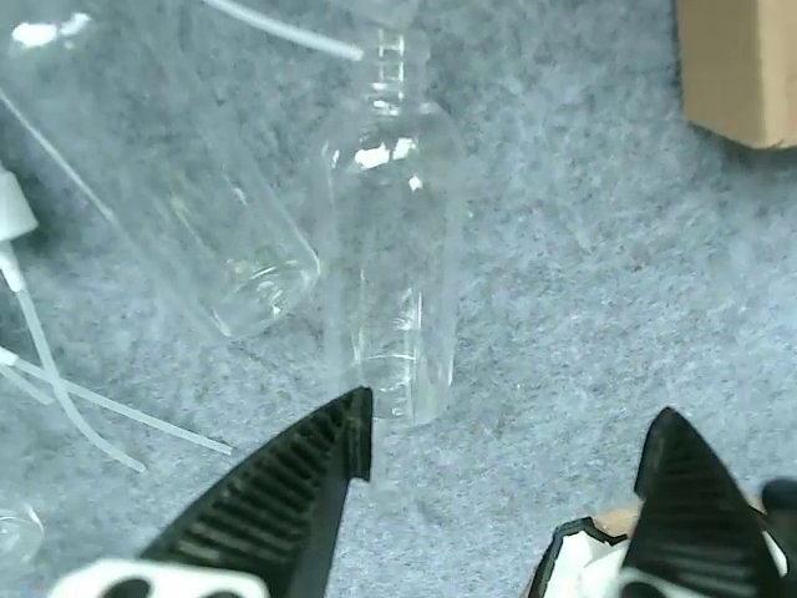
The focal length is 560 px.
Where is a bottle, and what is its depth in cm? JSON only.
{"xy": [391, 202], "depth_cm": 17.9}
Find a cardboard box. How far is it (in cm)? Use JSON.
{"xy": [737, 42], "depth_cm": 12.7}
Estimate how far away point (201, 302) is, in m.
0.193
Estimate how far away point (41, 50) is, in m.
0.155
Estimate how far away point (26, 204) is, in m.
0.168
